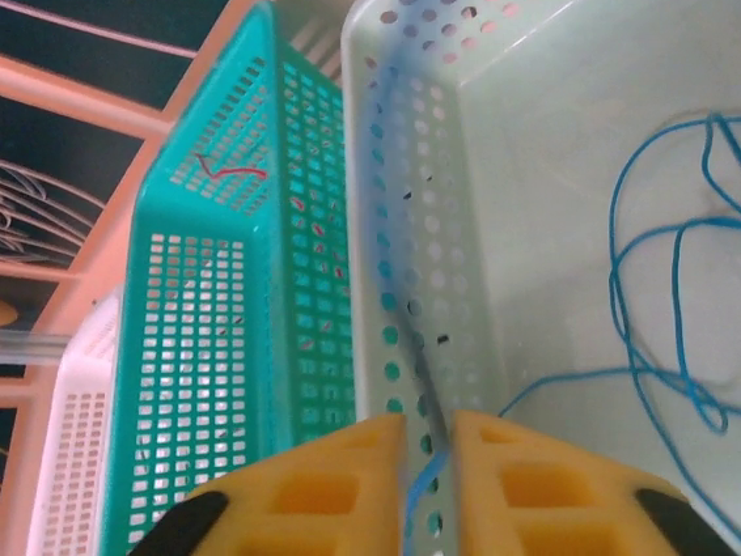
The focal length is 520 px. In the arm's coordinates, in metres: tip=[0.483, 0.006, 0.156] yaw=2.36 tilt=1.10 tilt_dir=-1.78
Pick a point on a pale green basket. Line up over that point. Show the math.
Pale green basket: at (394, 190)
Where the gripper would land: (718, 441)
Gap right in the picture ≈ -0.101 m
Gap up in the picture ≈ 0.118 m
Picture right, in the arm's axes = (cos(yaw), sin(yaw)) = (cos(2.36), sin(2.36)) = (-0.710, 0.704)
Picture up, in the arm's axes = (-sin(yaw), cos(yaw)) = (-0.704, -0.710)
Move = gap right × picture right + gap up × picture up = -0.101 × (-0.710, 0.704) + 0.118 × (-0.704, -0.710) = (-0.011, -0.155) m
Goal = tip + move = (0.483, 0.006) + (-0.011, -0.155) = (0.472, -0.149) m
Distance to move = √((-0.011)² + (-0.155)²) = 0.155 m
Lined up already (within 0.02 m)? 0.155 ≥ 0.02, so no
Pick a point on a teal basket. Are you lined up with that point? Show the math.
Teal basket: at (198, 296)
Where the gripper would land: (718, 441)
Gap right in the picture ≈ -0.367 m
Gap up in the picture ≈ 0.127 m
Picture right, in the arm's axes = (cos(yaw), sin(yaw)) = (cos(2.36), sin(2.36)) = (-0.710, 0.704)
Picture up, in the arm's axes = (-sin(yaw), cos(yaw)) = (-0.704, -0.710)
Move = gap right × picture right + gap up × picture up = -0.367 × (-0.710, 0.704) + 0.127 × (-0.704, -0.710) = (0.171, -0.349) m
Goal = tip + move = (0.483, 0.006) + (0.171, -0.349) = (0.654, -0.343) m
Distance to move = √(0.171² + (-0.349)²) = 0.389 m
Lined up (within 0.02 m)? 0.389 ≥ 0.02, so no
